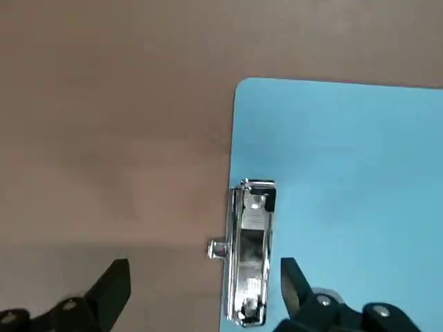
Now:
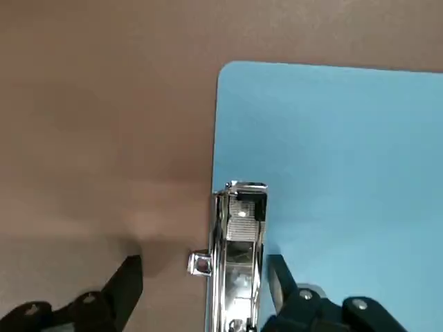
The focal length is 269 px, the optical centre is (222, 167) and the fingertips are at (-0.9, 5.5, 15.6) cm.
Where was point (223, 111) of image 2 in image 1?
[240, 120]
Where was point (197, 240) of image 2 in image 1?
[215, 229]
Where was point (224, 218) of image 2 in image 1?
[239, 209]
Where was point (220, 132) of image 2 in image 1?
[237, 138]
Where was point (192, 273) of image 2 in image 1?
[210, 257]
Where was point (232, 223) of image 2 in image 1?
[246, 213]
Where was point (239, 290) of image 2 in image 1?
[251, 272]
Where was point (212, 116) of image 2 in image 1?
[229, 124]
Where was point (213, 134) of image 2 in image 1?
[230, 139]
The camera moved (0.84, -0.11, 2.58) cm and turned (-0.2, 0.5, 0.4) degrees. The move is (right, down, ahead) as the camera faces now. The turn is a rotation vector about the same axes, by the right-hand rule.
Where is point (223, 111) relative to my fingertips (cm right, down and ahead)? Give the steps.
Match in image 1: (240, 120)
Lens distortion: small
Without the rotation = (240, 120) rotated by (0.2, -0.5, -0.4) degrees = (237, 119)
Parallax in x = 237 - 223 = 14 px
Pixels from centre = 237 - 222 = 15 px
Depth = (focal length · move right - pixels from centre · move ahead) / parallax = (269 · 0.84 - 15 · 2.58) / 14 = (225.96 - 38.7) / 14 = 187.26 / 14 = 13.4 cm
Right of the camera = (x - centre x) · depth / focal length = (223 - 222) · 13.4 / 269 = 0.0 cm
Down from the camera = (y - centre y) · depth / focal length = (111 - 167) · 13.4 / 269 = -2.8 cm
From the fingertips = (right, down, depth) - fingertips = (0.0, -2.8, 13.4) - (-0.9, 5.5, 15.6) = (0.9, -8.3, -2.2) cm
Would closing now pinch that exact spot? no
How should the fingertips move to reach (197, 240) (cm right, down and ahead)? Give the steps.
Match in image 1: (215, 229)
Lens distortion: small
Without the rotation = (215, 229) rotated by (0.2, -0.5, -0.4) degrees = (213, 228)
Parallax in x = 213 - 197 = 16 px
Pixels from centre = 213 - 222 = -9 px
Depth = (focal length · move right - pixels from centre · move ahead) / parallax = (269 · 0.84 - (-9) · 2.58) / 16 = (225.96 - (-23.22)) / 16 = 249.18 / 16 = 15.6 cm
Right of the camera = (x - centre x) · depth / focal length = (197 - 222) · 15.6 / 269 = -1.4 cm
Down from the camera = (y - centre y) · depth / focal length = (240 - 167) · 15.6 / 269 = 4.2 cm
From the fingertips = (right, down, depth) - fingertips = (-1.4, 4.2, 15.6) - (-0.9, 5.5, 15.6) = (-0.5, -1.3, 0.0) cm
Would closing now pinch that exact spot? maybe
